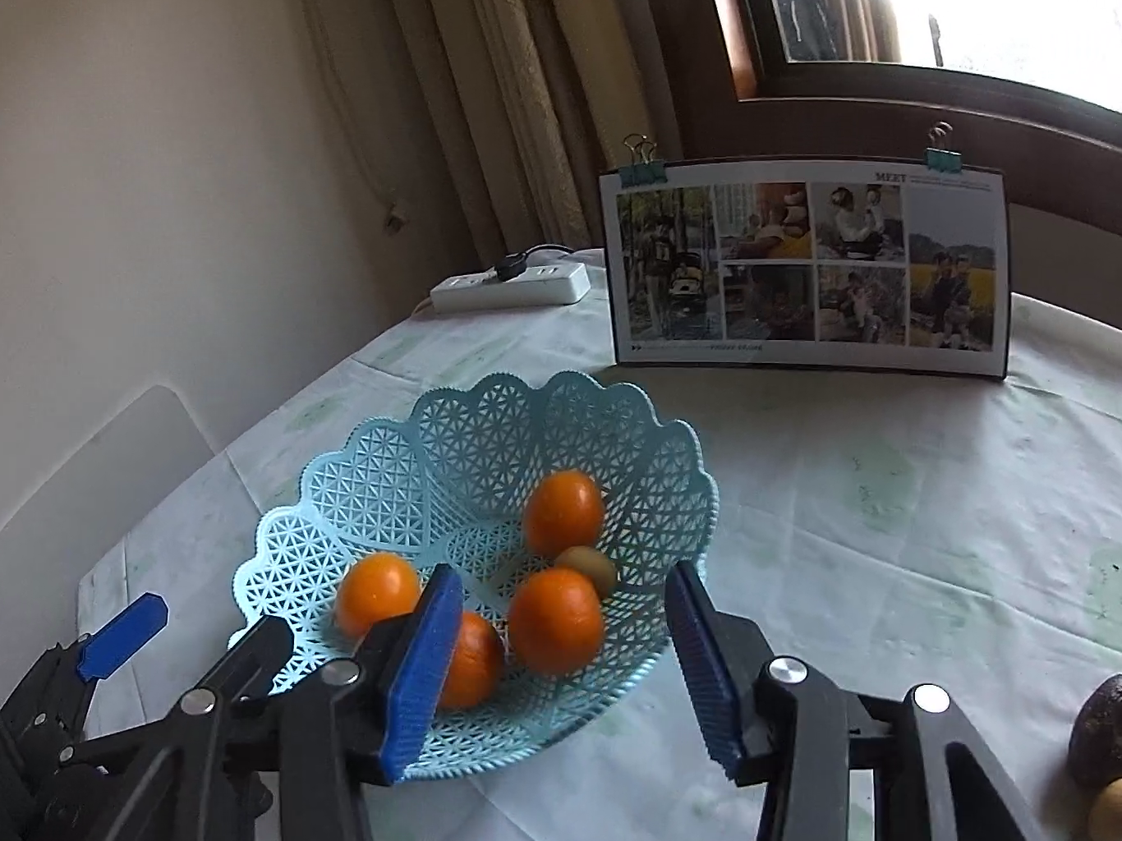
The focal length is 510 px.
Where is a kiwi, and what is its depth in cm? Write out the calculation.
Pixel: (587, 567)
Endpoints: (567, 550), (614, 585)
Size in the image = sqrt((614 - 567)^2 + (585 - 550)^2) = 59 px
Actual size: about 2.4 cm
Depth = focal length * actual size / size in the image = 510 * 2.4 / 59 = 20.7 cm
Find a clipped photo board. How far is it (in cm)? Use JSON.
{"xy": [807, 269], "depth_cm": 28.8}
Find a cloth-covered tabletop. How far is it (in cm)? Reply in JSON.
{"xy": [898, 520], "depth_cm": 20.1}
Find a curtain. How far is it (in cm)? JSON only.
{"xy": [503, 68], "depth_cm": 61.3}
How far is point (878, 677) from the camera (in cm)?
15.0
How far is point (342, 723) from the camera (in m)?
0.065
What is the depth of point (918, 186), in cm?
23.2
